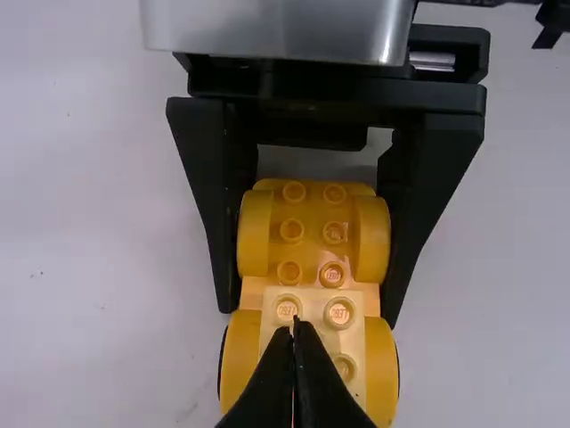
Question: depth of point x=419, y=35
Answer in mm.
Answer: 102

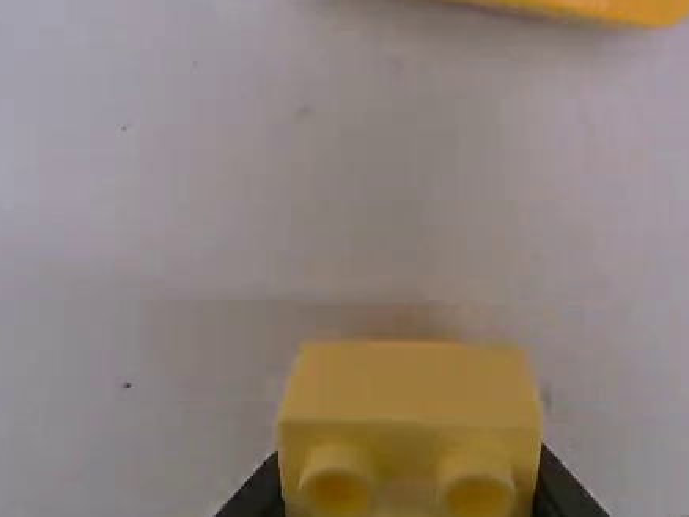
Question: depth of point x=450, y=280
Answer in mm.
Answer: 99

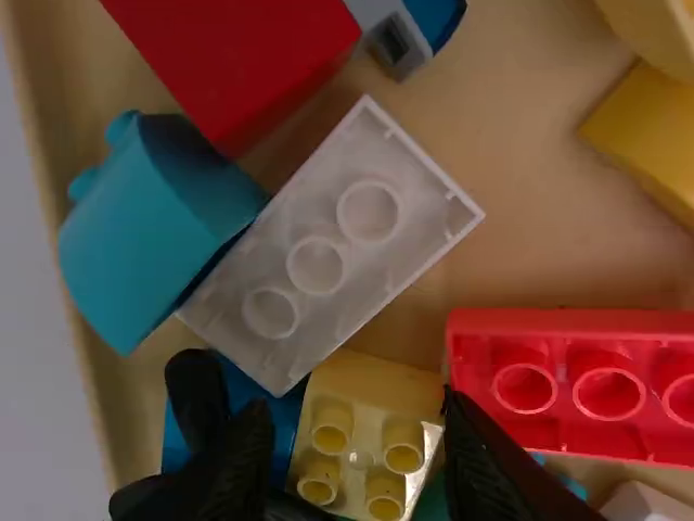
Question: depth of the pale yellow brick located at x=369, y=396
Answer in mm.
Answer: 95

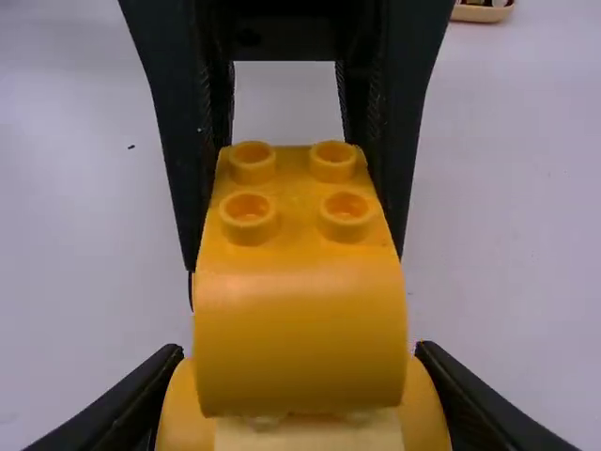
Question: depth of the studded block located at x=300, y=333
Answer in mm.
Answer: 61

